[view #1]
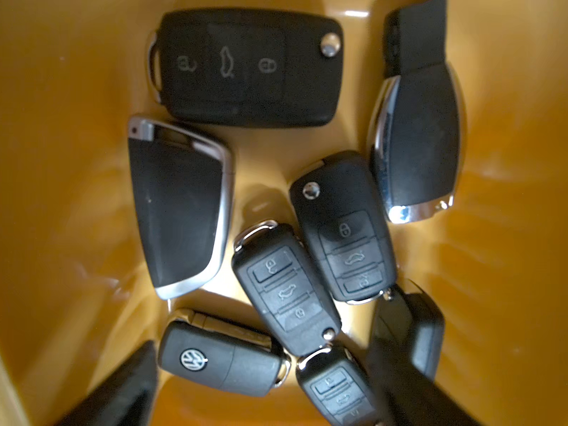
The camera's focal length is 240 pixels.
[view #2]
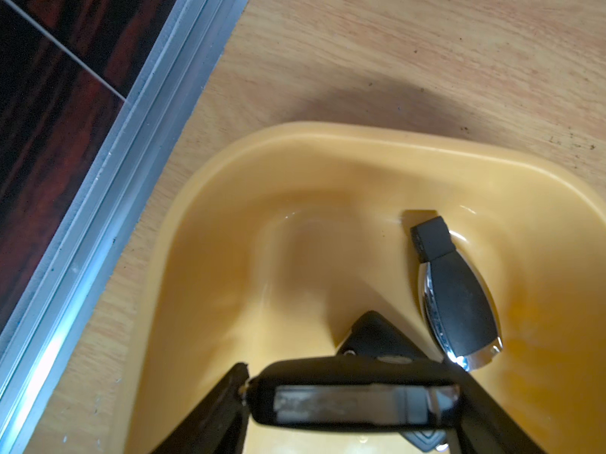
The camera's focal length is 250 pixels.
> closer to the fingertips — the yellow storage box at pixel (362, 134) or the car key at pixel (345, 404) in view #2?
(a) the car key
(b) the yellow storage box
(a)
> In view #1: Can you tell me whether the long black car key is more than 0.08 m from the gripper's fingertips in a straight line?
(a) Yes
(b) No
(a)
